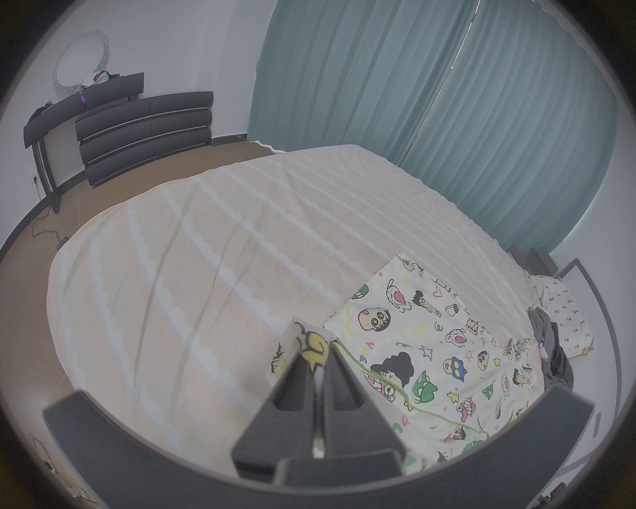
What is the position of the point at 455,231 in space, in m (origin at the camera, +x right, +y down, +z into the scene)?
(0.570, -0.096, 0.583)

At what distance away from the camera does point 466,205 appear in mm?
1044

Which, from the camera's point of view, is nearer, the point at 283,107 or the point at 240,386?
the point at 240,386

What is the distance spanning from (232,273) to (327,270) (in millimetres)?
135

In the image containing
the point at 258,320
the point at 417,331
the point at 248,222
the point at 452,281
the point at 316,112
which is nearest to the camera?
the point at 258,320

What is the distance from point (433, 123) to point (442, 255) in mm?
1147

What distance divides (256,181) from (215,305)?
0.302 meters

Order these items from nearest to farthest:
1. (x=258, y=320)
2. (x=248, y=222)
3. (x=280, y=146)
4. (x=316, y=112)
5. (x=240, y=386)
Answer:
1. (x=240, y=386)
2. (x=258, y=320)
3. (x=248, y=222)
4. (x=316, y=112)
5. (x=280, y=146)

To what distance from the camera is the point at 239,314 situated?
0.577 ft

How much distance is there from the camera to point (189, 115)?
1009 millimetres

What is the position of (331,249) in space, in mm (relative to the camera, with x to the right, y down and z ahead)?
(25, -9, 292)

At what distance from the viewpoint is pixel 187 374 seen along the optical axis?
117 millimetres

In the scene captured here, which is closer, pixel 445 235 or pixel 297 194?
pixel 297 194

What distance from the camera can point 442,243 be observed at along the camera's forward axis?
1.496 feet

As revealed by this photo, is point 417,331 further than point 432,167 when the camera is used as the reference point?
No

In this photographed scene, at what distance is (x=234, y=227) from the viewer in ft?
0.845

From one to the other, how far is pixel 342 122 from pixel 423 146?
0.676 m

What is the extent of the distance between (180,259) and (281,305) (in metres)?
0.149

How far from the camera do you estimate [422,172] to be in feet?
3.615

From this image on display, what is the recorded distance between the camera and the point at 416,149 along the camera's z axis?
3.425 feet

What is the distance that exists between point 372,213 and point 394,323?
29.2 cm

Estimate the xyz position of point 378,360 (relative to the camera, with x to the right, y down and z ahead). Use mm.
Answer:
(72, 124, 174)

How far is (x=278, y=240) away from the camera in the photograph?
26.9cm
